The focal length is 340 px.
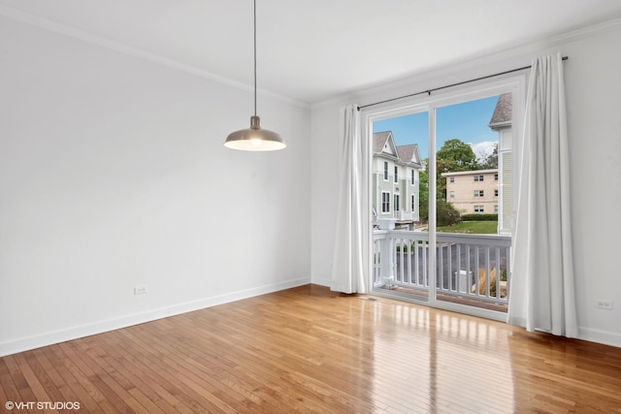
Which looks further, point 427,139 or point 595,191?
point 427,139

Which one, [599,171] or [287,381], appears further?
[599,171]

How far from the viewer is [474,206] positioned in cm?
414

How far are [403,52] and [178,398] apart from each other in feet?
12.6

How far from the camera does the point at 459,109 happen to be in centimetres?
427

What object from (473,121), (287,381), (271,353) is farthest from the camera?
(473,121)

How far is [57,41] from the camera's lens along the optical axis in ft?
10.7

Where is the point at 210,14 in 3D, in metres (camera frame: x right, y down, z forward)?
(-0.89, -1.71, 3.04)

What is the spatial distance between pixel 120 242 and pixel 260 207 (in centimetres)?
194

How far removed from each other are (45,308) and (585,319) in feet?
16.7

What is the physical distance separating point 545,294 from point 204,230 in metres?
3.85

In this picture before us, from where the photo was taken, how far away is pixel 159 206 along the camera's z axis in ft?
13.0

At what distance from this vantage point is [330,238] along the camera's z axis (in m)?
5.52

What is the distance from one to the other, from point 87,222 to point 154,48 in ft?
6.49

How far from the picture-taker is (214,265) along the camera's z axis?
4500 mm

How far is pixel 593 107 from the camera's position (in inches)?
128

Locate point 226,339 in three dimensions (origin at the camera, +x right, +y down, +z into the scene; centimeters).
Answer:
(-81, 128, 331)

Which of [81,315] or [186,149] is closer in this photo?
[81,315]

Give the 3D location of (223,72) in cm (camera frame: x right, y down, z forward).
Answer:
(-110, -171, 436)

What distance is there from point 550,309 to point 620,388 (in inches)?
40.0

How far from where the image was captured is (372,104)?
4992 millimetres

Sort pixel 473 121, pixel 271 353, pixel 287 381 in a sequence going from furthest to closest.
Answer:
1. pixel 473 121
2. pixel 271 353
3. pixel 287 381

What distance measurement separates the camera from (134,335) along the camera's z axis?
342 centimetres
